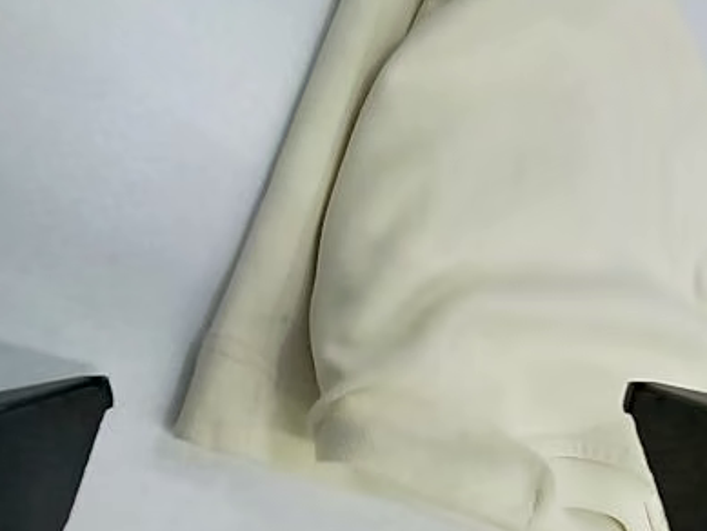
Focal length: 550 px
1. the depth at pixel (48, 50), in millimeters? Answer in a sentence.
The camera sees pixel (48, 50) at a depth of 102 millimeters.
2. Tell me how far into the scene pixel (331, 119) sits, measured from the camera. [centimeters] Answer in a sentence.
The z-distance from the camera to pixel (331, 119) is 12.9 centimeters.
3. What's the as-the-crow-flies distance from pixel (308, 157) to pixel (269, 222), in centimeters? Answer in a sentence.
In the real scene, pixel (308, 157) and pixel (269, 222) are separated by 1.7 centimeters, point to point.
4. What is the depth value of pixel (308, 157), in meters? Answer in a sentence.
From where the picture was taken, pixel (308, 157) is about 0.125 meters away.
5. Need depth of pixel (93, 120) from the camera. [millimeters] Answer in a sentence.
In camera coordinates, pixel (93, 120) has a depth of 105 millimeters.
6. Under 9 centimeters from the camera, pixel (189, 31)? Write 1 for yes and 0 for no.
0
